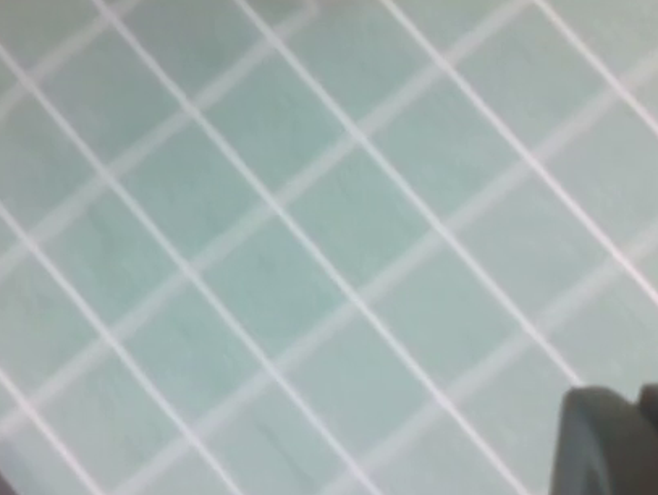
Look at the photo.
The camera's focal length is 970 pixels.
The distance between the lens and the point at (490, 16) is 36 cm.
The range from the camera to the point at (62, 207) is 36 cm.
From where the picture was taken, the point at (304, 410) is about 35 cm away.
